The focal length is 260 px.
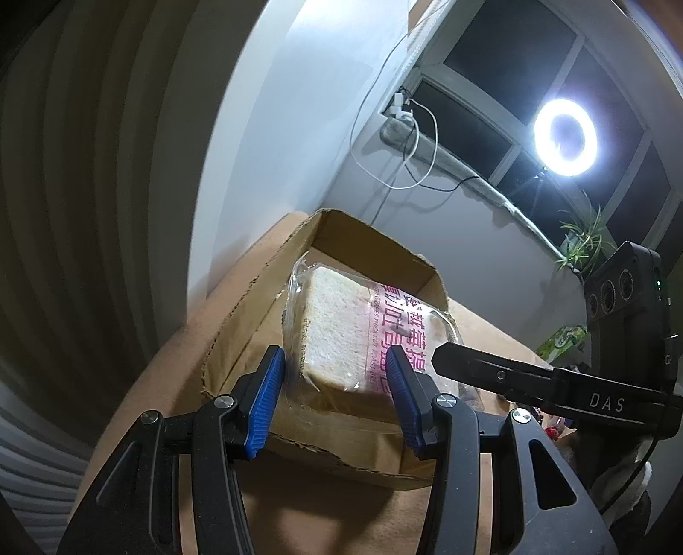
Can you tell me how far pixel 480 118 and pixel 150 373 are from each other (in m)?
1.62

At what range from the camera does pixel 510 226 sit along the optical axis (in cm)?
67.3

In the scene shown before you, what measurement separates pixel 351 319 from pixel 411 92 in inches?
56.96

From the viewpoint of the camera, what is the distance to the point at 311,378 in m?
0.10

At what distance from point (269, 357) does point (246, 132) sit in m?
0.13

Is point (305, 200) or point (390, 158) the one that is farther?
point (390, 158)

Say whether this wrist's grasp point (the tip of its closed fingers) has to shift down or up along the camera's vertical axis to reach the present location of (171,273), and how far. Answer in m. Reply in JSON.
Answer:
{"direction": "up", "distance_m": 0.042}

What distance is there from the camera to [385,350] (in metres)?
0.13

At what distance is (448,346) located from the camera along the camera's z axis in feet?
0.40

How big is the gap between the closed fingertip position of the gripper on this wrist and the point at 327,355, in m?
0.02

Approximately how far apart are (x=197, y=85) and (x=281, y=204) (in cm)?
25.9

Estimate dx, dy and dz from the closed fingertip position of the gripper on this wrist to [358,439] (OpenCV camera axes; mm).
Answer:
(17, 82, 43)

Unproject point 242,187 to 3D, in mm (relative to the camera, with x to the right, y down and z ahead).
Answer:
(-73, -75, 185)

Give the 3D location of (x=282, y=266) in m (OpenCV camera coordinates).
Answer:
(-0.046, -0.016, 0.219)

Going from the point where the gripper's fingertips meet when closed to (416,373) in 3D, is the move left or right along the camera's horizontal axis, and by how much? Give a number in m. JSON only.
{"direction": "right", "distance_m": 0.031}

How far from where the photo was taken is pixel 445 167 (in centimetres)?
63.3

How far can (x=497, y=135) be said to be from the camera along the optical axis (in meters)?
1.08

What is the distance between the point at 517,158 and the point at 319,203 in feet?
4.07

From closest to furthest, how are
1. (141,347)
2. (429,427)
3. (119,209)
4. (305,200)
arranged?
(429,427), (119,209), (141,347), (305,200)

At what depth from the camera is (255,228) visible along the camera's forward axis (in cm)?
27.7

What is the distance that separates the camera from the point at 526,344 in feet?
2.97

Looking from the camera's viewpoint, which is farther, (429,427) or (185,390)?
(185,390)

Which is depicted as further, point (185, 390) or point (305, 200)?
point (305, 200)

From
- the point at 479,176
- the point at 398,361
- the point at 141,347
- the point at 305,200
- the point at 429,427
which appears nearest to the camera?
the point at 429,427

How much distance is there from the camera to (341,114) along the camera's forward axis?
0.33 metres

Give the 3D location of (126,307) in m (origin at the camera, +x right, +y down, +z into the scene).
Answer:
(-0.201, 0.022, 0.192)

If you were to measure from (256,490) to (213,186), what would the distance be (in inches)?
7.15
